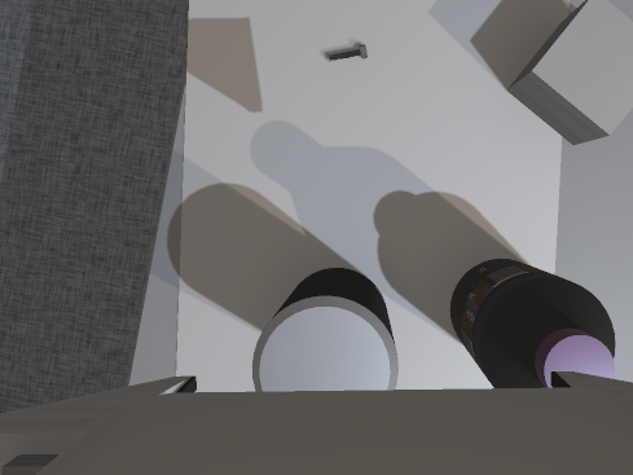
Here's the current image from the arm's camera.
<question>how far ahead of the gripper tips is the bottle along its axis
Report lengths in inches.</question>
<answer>roughly 4.0 inches</answer>
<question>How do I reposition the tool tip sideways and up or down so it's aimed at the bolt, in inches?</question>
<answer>left 0.6 inches, up 5.6 inches</answer>
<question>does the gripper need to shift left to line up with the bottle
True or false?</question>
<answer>false</answer>
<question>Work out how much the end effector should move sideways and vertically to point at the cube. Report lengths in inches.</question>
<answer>right 4.8 inches, up 4.8 inches</answer>
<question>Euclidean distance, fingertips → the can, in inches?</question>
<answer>roughly 3.7 inches</answer>
